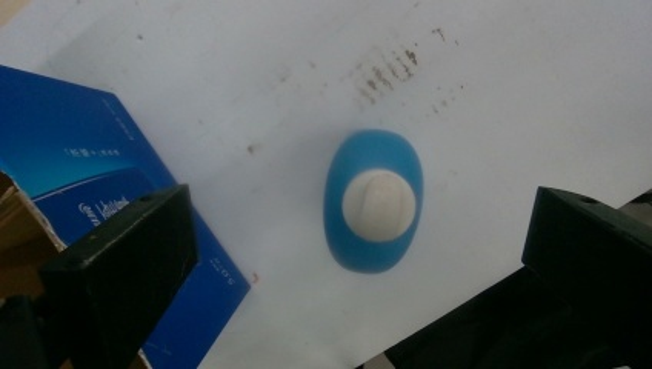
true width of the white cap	3.1 cm.
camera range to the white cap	14.1 cm.
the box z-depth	23.9 cm.
